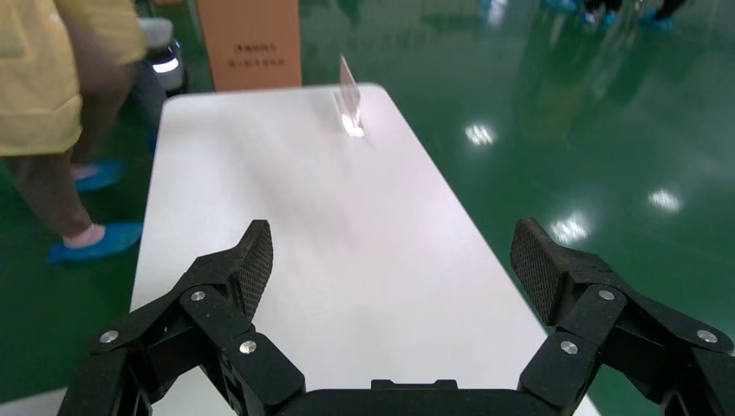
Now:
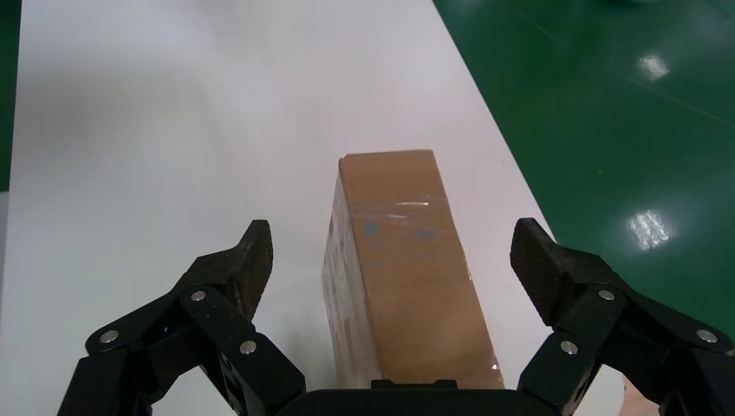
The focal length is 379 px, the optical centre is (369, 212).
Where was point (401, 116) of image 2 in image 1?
[457, 335]
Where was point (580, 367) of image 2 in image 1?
on the gripper
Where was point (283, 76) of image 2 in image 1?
[352, 303]
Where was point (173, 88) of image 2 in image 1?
[260, 319]
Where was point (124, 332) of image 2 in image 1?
on the gripper
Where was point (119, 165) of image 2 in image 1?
[212, 399]
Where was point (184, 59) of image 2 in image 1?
[269, 292]
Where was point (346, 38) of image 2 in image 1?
[402, 264]
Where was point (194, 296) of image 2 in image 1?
on the gripper
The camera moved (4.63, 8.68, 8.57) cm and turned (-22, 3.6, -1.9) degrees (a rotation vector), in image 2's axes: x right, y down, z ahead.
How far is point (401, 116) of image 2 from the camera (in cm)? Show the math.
In image 1: (457, 335)
Lens distortion: small
Corrected for the turn = (457, 335) rotated by (22, -3.6, 1.9) degrees = (427, 187)
Parallax in y = 187 - 116 = 71 px
Pixels from centre = 187 - 212 = -25 px
Depth = (focal length · move down - pixels from centre · move ahead) / parallax = (379 · 8.68 - (-25) · 8.57) / 71 = (3289.72 - (-214.25)) / 71 = 3503.97 / 71 = 49.4 cm
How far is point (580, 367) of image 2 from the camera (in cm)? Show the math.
In image 1: it moves with the camera, so can't triangulate
Depth by eye ≈ 7.5 cm
